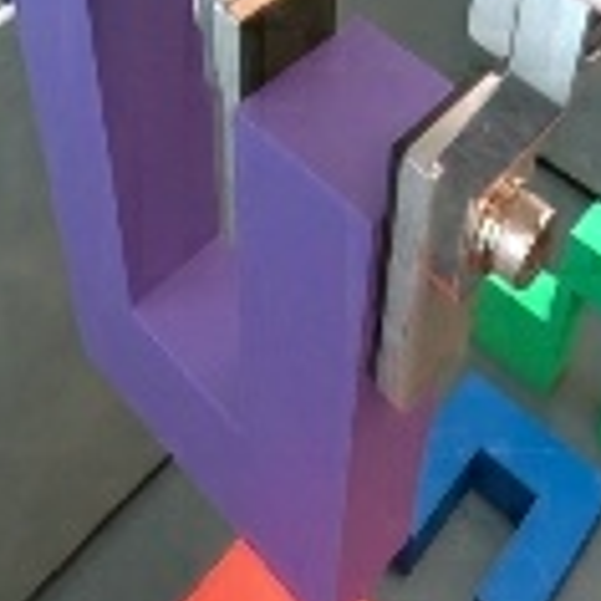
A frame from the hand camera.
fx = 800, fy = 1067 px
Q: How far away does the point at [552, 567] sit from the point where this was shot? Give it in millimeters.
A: 417 millimeters
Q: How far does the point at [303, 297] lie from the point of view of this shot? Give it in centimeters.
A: 14.8 centimeters
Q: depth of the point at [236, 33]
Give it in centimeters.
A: 14.1 centimeters
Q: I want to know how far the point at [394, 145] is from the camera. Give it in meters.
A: 0.127 meters
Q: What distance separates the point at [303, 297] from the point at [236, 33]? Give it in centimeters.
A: 3.6 centimeters
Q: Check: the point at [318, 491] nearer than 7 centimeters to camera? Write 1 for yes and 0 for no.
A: 0
